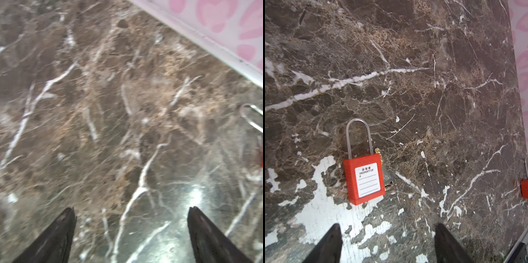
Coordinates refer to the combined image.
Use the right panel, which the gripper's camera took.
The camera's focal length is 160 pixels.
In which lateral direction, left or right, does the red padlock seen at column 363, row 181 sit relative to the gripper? Left
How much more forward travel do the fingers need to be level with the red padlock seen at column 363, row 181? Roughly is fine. About 0.07 metres
